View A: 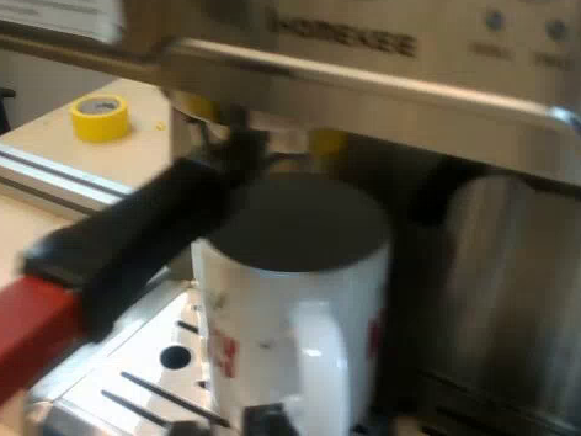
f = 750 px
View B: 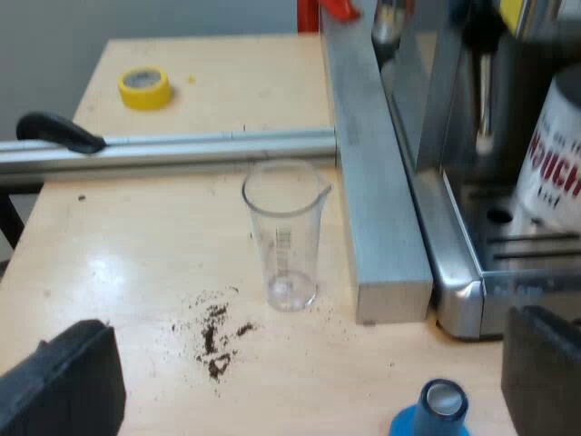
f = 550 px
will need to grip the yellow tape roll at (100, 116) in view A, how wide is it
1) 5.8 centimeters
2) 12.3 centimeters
1)
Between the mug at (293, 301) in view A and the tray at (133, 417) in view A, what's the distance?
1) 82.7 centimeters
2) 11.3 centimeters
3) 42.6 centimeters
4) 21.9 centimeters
2)
